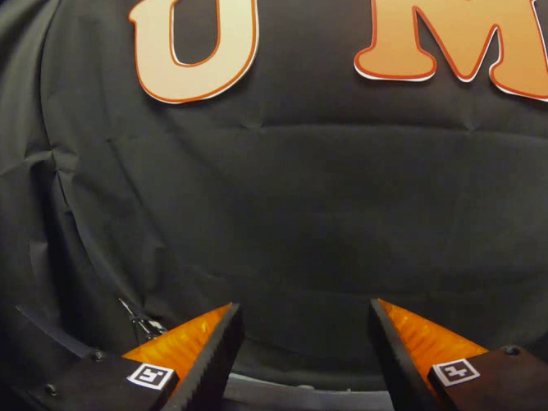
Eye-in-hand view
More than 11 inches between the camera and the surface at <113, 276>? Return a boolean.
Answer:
True
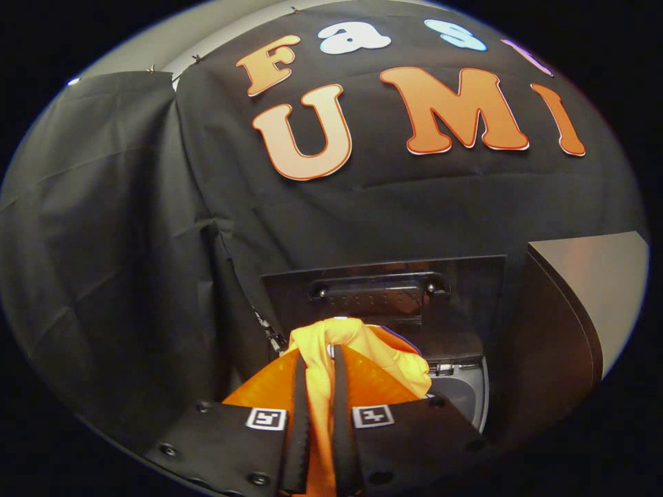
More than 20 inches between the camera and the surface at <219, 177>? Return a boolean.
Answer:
True
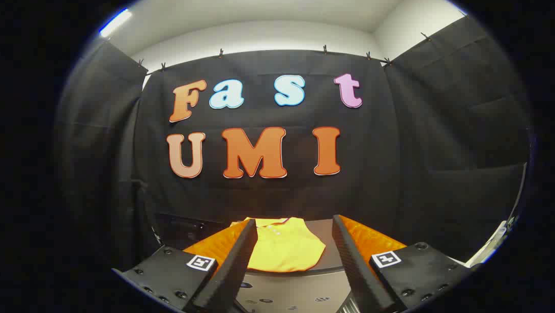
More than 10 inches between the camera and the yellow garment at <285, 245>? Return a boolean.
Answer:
True
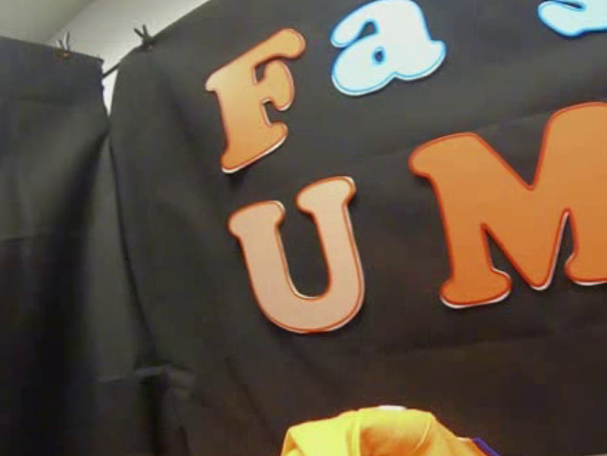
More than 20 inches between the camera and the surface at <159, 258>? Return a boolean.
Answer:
True
